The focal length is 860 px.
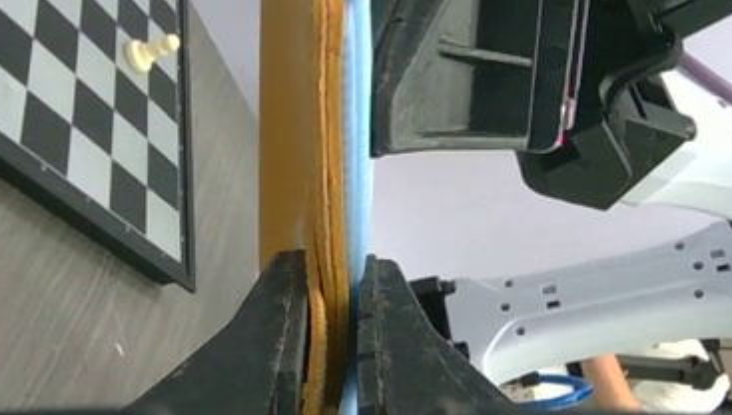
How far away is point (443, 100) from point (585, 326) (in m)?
0.351

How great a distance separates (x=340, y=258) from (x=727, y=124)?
33.7 centimetres

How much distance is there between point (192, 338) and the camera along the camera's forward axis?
0.549 metres

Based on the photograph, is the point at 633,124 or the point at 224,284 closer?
the point at 633,124

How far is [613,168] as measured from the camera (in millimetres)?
363

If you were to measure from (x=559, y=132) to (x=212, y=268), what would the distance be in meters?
0.407

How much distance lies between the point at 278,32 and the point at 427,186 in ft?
2.451

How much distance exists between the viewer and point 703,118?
1.307ft

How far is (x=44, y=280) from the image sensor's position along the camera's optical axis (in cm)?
42.8

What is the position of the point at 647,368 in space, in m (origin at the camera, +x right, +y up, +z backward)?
(0.244, -0.138, -0.762)

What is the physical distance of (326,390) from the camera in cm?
11.4

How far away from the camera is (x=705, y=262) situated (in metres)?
0.534

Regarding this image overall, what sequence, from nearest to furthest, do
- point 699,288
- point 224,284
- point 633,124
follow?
point 633,124, point 699,288, point 224,284

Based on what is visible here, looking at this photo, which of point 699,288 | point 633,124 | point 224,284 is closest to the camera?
point 633,124

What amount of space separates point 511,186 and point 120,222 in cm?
48.2

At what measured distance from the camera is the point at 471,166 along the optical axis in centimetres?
85.6

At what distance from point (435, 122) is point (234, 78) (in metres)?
0.593

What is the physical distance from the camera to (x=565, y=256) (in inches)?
35.67

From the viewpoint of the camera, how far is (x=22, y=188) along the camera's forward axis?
16.78 inches

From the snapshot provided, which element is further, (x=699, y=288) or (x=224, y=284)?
(x=224, y=284)

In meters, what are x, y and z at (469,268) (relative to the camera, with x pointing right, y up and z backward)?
(0.109, -0.063, -0.922)

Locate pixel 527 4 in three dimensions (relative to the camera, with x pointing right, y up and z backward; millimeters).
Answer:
(44, 56, -234)
